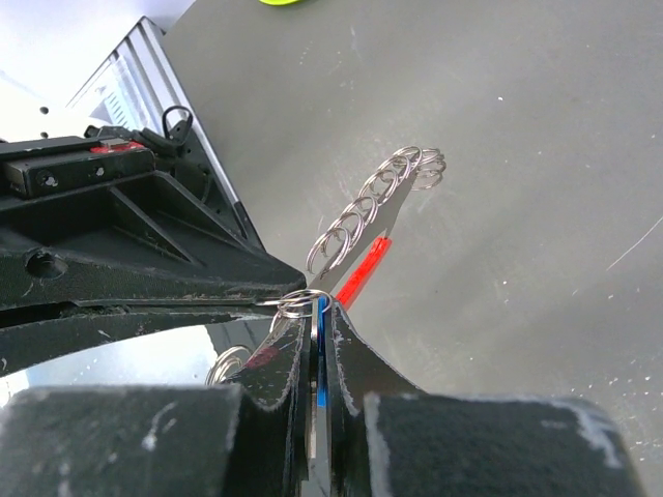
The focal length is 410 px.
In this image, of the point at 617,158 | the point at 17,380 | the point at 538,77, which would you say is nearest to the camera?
the point at 617,158

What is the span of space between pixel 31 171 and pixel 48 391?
4.88 inches

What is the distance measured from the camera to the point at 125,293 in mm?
127

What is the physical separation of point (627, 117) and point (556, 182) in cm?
7.2

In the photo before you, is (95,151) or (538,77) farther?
(538,77)

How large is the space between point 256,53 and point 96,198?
0.428m

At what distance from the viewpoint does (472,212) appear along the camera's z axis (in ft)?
1.218

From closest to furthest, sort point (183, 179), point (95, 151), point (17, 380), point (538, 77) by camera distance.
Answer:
1. point (95, 151)
2. point (538, 77)
3. point (183, 179)
4. point (17, 380)

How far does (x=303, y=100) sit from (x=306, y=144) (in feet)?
0.175

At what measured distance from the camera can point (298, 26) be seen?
0.482m

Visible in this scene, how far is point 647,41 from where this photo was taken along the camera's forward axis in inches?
12.87

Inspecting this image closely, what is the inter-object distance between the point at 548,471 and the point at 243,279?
12.0 cm

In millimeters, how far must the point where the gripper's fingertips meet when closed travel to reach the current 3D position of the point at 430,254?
255

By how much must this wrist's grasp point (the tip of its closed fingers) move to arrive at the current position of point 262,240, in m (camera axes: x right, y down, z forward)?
(-0.076, -0.033, 0.322)

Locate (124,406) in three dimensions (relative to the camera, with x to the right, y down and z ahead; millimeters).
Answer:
(-17, 12, 32)

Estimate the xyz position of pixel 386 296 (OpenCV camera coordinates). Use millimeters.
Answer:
(54, 44, 398)

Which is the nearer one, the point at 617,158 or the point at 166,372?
the point at 617,158

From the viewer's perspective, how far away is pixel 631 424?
0.303 metres

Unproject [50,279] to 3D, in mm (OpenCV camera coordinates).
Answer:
(-82, 8, 117)

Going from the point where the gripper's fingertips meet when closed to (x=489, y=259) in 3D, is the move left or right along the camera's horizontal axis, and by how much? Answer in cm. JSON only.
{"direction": "right", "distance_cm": 14.4}

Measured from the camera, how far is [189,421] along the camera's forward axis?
0.032 metres

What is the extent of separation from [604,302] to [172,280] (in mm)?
330

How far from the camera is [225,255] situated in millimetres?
152

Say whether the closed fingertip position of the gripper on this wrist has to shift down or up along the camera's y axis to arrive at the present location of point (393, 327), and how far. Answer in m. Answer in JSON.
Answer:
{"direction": "down", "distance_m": 0.053}

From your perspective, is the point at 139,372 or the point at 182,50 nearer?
the point at 139,372

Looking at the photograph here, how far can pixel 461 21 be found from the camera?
0.396m

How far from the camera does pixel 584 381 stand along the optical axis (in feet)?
1.048
